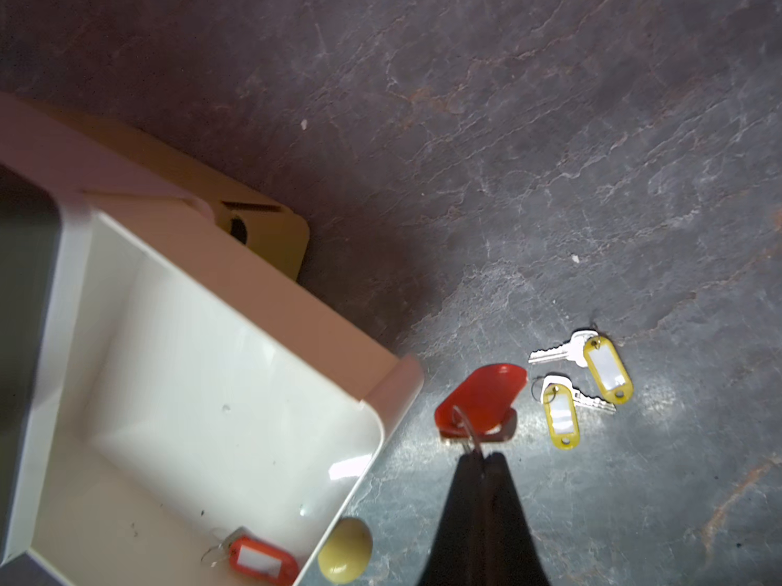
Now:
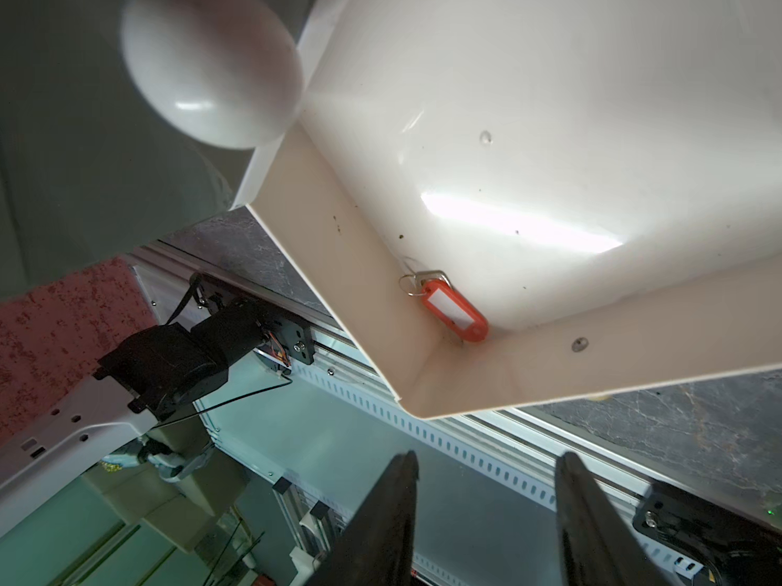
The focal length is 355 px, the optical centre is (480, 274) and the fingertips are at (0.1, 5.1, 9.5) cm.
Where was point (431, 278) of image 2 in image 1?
[235, 538]
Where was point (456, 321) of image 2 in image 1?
[268, 572]
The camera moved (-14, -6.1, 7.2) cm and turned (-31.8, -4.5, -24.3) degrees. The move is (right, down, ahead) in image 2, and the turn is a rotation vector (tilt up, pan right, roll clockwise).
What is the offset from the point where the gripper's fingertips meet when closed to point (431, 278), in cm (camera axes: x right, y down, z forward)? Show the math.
Same point in image 1: (235, 538)
Lens distortion: small
Without the rotation = (235, 538) rotated by (31.8, 4.5, 24.3) degrees = (270, 213)
Disparity in x = 270 − 431 = -161 px
Pixels from centre = 270 − 480 = -210 px
Depth = (focal length × move right − pixels from centre × move ahead) ÷ disparity = (355 × (-14) − (-210) × 7.2) ÷ (-161) = (-4970 − (-1512)) ÷ (-161) = -3458 ÷ (-161) = 21.5 cm
Right of the camera = (x − centre x) × depth ÷ focal length = (431 − 480) × 21.5 ÷ 355 = -3.0 cm
Down from the camera = (y − centre y) × depth ÷ focal length = (278 − 274) × 21.5 ÷ 355 = 0.2 cm
Offset = (right, down, depth) − fingertips = (-3.0, 0.2, 21.5) − (0.1, 5.1, 9.5) = (-3.1, -4.9, 12.0) cm
Between the fingers? no
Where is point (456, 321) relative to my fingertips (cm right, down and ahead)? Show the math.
Same point in image 1: (268, 572)
Lens distortion: small
Without the rotation = (268, 572) rotated by (31.8, 4.5, 24.3) degrees = (293, 247)
Disparity in x = 293 − 456 = -163 px
Pixels from centre = 293 − 480 = -187 px
Depth = (focal length × move right − pixels from centre × move ahead) ÷ disparity = (355 × (-14) − (-187) × 7.2) ÷ (-163) = (-4970 − (-1346.4)) ÷ (-163) = -3623.6 ÷ (-163) = 22.2 cm
Right of the camera = (x − centre x) × depth ÷ focal length = (456 − 480) × 22.2 ÷ 355 = -1.5 cm
Down from the camera = (y − centre y) × depth ÷ focal length = (321 − 274) × 22.2 ÷ 355 = 2.9 cm
Offset = (right, down, depth) − fingertips = (-1.5, 2.9, 22.2) − (0.1, 5.1, 9.5) = (-1.6, -2.2, 12.7) cm
Between the fingers? no
